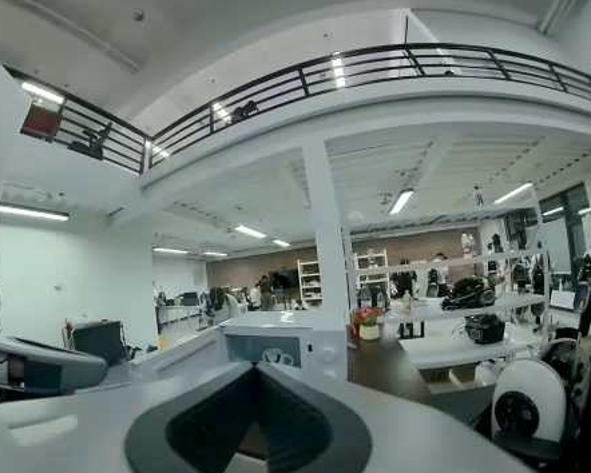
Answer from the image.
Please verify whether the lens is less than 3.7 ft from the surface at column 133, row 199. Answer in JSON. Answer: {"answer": false}
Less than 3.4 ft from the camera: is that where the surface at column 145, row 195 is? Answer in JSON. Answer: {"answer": false}
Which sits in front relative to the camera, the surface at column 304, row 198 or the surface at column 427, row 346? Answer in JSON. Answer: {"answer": "surface at column 427, row 346"}
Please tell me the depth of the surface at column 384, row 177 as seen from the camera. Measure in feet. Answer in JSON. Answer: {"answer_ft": 10.4}
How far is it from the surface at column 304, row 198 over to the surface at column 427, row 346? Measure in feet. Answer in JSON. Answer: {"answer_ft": 8.3}
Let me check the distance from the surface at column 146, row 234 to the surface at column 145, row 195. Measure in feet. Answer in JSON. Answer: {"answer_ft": 5.8}
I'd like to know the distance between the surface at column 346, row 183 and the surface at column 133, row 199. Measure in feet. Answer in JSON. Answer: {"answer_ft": 10.6}
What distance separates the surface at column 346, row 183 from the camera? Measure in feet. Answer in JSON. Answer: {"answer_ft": 10.9}
